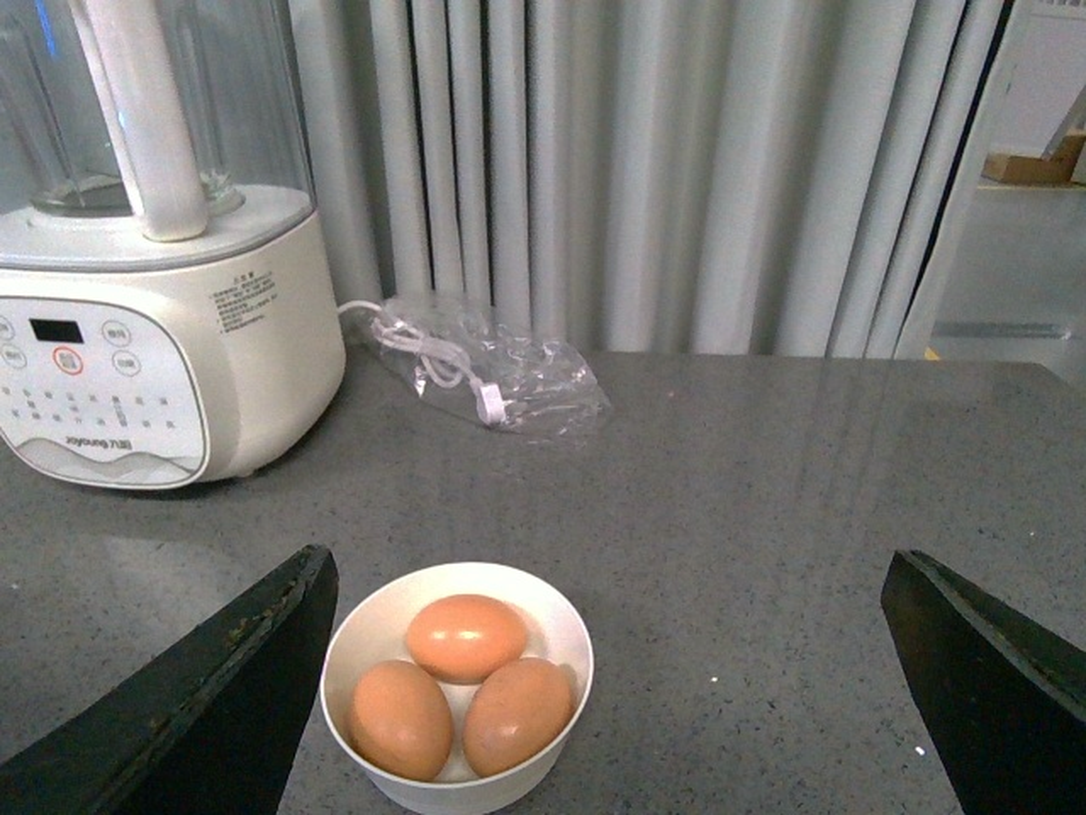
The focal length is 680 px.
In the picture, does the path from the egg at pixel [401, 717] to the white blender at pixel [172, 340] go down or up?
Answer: Up.
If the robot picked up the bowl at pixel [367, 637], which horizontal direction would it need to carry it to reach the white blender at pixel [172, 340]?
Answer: Left.
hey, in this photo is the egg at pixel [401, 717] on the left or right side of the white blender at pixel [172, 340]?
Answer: Right.
